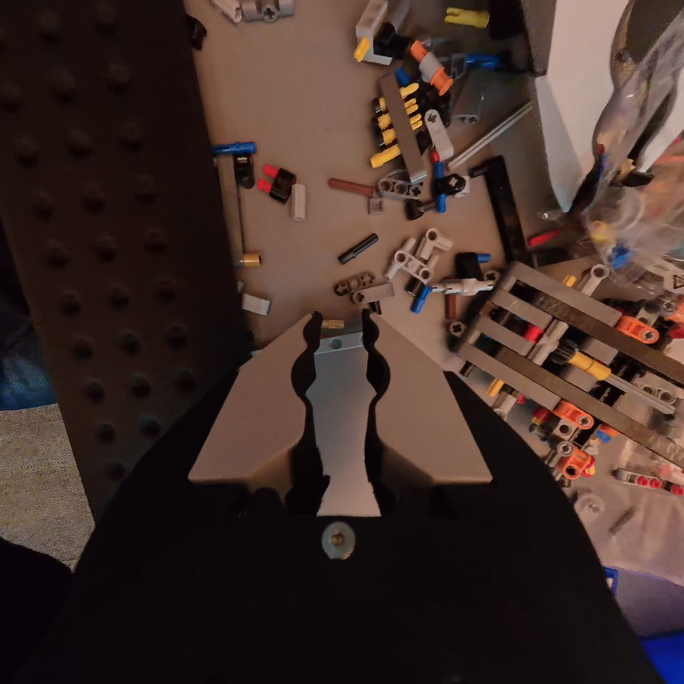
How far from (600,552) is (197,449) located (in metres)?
0.228

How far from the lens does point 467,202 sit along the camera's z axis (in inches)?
6.15

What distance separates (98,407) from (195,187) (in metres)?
0.117

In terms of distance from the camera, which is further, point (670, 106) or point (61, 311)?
point (61, 311)

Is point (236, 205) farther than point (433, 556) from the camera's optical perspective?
Yes

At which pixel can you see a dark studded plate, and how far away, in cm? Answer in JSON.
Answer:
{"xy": [92, 222], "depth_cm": 12.9}

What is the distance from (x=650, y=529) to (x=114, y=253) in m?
0.316

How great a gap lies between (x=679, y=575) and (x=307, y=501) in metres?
0.211

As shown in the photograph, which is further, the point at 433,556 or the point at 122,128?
the point at 122,128

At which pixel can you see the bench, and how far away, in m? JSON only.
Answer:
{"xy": [296, 92], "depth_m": 0.146}

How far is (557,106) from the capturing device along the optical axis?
0.355ft

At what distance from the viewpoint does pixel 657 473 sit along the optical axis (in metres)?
0.172

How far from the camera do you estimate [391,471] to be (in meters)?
0.071

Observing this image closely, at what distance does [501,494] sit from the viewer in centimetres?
6.0

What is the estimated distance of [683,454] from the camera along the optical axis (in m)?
0.129

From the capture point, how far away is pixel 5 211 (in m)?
0.129

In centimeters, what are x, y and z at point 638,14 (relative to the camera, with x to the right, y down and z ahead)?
(12.3, -13.5, 11.9)

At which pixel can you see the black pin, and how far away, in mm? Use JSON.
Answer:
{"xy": [357, 248], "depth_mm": 153}

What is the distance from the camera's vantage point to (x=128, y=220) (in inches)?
5.08

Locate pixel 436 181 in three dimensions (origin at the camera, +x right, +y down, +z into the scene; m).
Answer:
(0.049, -0.083, 0.148)
